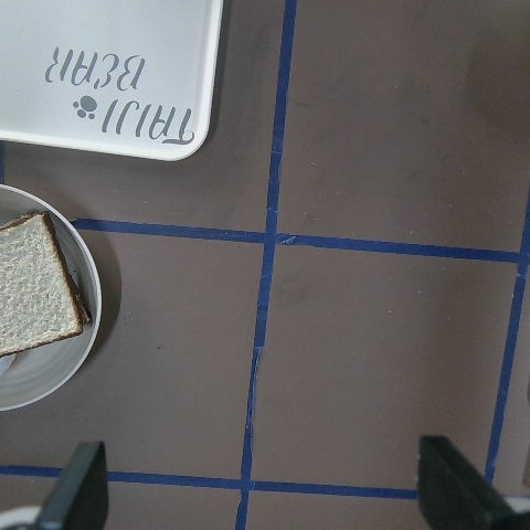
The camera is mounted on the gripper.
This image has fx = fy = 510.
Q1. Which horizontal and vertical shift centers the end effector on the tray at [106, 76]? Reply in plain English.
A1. Relative to where the gripper currently aims, the tray lies 11.2 centimetres to the left and 18.8 centimetres up.

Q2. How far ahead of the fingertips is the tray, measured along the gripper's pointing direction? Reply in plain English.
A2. The fingertips would come level with the tray after a forward move of 30.6 centimetres.

